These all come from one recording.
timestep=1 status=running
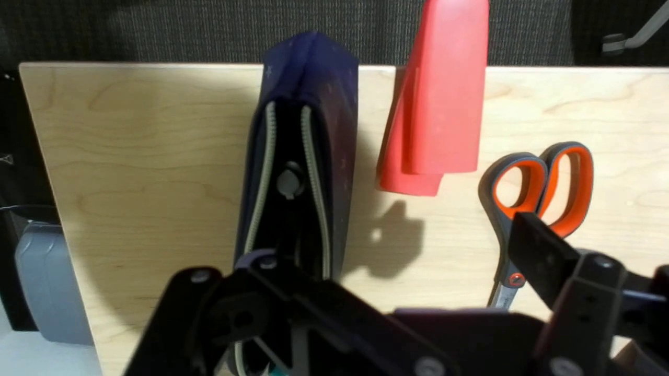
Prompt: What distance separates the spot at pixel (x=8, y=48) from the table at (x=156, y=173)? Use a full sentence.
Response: Measured in 3D, the distance from the spot at pixel (x=8, y=48) to the table at (x=156, y=173) is 41.1 inches.

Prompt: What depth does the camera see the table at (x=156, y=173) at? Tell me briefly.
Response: The table at (x=156, y=173) is at a depth of 10.6 inches.

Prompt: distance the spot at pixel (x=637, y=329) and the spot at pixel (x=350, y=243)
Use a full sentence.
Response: The 3D distance between the spot at pixel (x=637, y=329) and the spot at pixel (x=350, y=243) comes to 7.5 inches.

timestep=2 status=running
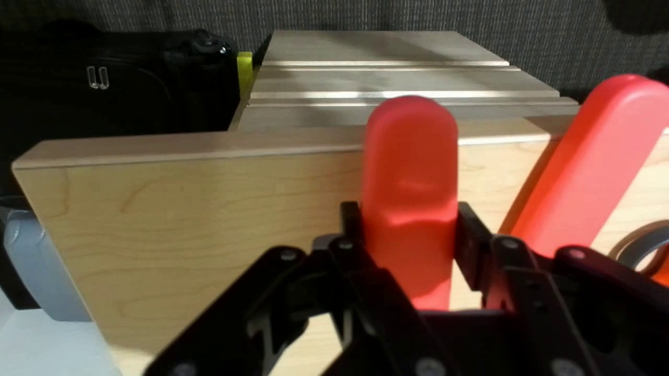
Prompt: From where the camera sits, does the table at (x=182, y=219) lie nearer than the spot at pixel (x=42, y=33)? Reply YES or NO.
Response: YES.

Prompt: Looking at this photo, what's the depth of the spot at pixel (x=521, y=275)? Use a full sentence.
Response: The distance from the camera to the spot at pixel (x=521, y=275) is 4.0 inches.

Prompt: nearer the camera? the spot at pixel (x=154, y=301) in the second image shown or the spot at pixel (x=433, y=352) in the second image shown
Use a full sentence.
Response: Weighing the spot at pixel (x=154, y=301) in the second image shown against the spot at pixel (x=433, y=352) in the second image shown for camera distance, the nearer is the spot at pixel (x=433, y=352) in the second image shown.

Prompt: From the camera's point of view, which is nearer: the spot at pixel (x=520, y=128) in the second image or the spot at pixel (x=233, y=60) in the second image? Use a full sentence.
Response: Of the spot at pixel (x=233, y=60) in the second image and the spot at pixel (x=520, y=128) in the second image, the one nearer the lens is the spot at pixel (x=520, y=128) in the second image.

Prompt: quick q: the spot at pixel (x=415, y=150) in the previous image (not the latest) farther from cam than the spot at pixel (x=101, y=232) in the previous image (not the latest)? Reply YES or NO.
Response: NO.

